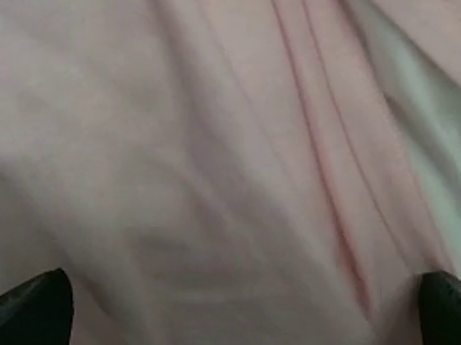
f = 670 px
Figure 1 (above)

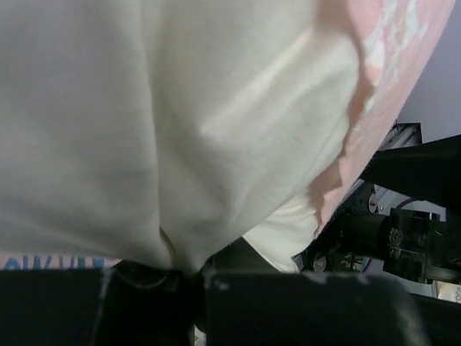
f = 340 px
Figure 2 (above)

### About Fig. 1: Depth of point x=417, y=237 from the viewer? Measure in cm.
14.4

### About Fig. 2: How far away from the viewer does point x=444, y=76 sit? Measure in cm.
60.4

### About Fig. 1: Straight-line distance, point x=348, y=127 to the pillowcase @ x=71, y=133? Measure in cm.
5.8

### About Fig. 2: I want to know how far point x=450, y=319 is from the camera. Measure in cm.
15.3

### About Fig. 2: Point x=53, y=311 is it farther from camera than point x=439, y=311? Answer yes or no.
No

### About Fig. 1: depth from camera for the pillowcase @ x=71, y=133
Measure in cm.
14.2

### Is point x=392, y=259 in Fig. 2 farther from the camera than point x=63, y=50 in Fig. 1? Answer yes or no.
Yes

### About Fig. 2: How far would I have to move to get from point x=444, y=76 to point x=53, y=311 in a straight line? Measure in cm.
71.6

